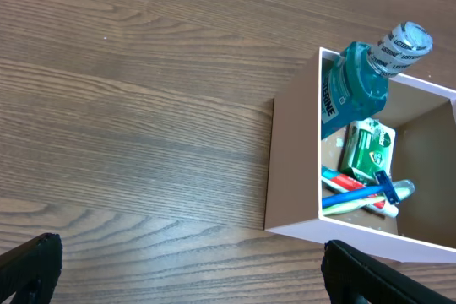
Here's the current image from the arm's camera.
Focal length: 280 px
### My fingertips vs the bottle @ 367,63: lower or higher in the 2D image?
The fingertips are lower in the 2D image.

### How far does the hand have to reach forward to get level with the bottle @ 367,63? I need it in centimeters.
18.6 cm ahead.

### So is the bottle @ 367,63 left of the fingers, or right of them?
Right!

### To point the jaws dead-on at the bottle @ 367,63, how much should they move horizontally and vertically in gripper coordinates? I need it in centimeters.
Go 16.0 cm right and 3.6 cm up.

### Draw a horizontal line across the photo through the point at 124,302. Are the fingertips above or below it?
The fingertips appear above the point at 124,302 in the photo.

